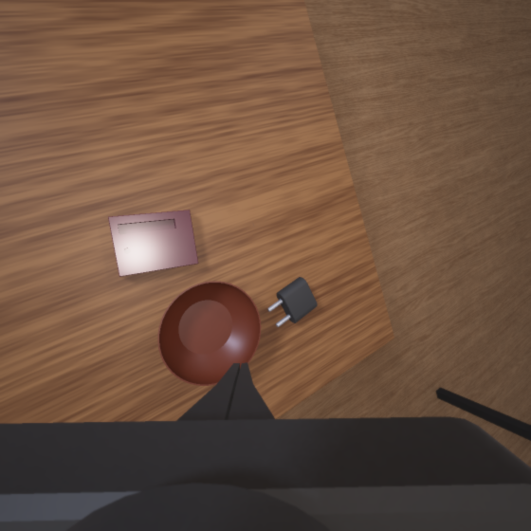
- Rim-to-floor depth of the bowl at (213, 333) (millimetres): 23
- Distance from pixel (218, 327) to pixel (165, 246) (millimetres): 89
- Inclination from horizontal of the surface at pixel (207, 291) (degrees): 46
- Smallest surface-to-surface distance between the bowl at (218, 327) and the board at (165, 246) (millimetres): 21
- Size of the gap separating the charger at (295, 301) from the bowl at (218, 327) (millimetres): 25
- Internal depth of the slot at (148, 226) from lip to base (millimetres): 5
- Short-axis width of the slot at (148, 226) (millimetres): 8
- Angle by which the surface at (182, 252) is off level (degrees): 0
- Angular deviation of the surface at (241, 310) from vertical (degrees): 45
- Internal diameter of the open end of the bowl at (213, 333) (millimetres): 86
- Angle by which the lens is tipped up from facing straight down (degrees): 25
